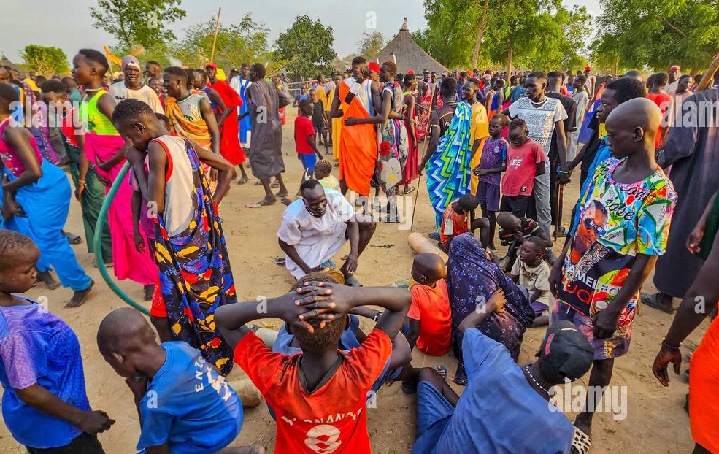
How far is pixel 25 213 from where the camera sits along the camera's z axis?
372 centimetres

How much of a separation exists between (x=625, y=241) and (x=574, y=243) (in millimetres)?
359

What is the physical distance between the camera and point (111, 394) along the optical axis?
9.40 ft

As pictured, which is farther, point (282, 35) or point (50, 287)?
point (282, 35)

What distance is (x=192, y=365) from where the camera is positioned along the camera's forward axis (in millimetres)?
1778

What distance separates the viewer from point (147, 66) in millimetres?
8096

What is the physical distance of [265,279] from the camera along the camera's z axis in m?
4.44

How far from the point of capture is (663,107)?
500 cm

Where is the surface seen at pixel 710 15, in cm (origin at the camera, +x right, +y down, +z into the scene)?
(1692, -1014, 1905)

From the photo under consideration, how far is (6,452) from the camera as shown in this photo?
8.00 ft

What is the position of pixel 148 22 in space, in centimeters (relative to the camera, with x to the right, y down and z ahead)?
(-1029, -996, 2024)

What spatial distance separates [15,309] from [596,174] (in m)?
2.94

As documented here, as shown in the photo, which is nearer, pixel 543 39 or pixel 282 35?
pixel 543 39

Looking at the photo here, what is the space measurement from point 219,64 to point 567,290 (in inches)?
1172

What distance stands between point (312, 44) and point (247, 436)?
113ft

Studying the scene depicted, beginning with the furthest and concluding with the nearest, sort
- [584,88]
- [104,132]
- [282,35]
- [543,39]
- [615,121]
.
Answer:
[282,35], [543,39], [584,88], [104,132], [615,121]

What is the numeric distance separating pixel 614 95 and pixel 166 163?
136 inches

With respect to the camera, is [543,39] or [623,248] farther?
[543,39]

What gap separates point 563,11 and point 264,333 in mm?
26925

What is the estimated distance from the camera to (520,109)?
16.3 feet

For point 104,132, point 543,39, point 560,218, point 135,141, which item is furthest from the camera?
point 543,39

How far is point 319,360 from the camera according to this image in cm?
148

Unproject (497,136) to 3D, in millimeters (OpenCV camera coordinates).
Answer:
(1645, -1064, 4723)
